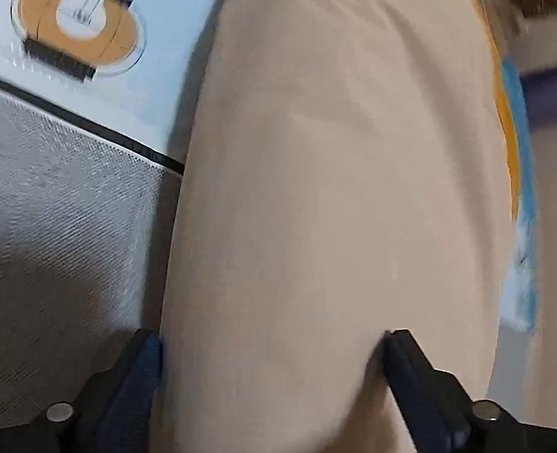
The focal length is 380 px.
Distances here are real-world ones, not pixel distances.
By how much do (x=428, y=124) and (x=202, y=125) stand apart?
0.093 m

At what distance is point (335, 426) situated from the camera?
10.1cm

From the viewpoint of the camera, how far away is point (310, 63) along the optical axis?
126 millimetres

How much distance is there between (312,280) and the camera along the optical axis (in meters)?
0.108

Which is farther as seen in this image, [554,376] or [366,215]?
[554,376]

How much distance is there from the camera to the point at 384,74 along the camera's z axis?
139 millimetres

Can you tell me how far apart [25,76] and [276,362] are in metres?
0.129

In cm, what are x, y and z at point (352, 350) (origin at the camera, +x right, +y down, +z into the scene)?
(2.3, 3.8, 10.9)

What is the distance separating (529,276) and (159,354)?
3.053 feet

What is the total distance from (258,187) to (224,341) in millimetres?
46

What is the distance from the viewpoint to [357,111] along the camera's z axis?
0.418 ft

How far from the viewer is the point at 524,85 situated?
106.6 cm

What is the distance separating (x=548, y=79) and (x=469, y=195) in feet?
4.252

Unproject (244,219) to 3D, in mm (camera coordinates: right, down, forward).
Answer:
(-10, -2, 111)

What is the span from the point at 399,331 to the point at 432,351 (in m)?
0.027

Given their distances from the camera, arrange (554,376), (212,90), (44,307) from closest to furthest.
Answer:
(44,307) < (212,90) < (554,376)

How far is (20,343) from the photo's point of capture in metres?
0.100

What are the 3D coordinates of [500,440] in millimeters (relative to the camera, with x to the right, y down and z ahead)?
(47, 45, 60)

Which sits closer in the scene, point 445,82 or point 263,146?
point 263,146

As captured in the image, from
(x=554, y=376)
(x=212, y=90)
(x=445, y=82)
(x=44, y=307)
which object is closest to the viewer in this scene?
(x=44, y=307)

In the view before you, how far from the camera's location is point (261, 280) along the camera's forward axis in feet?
0.348

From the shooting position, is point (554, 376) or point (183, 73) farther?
point (554, 376)

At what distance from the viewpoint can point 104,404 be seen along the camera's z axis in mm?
74
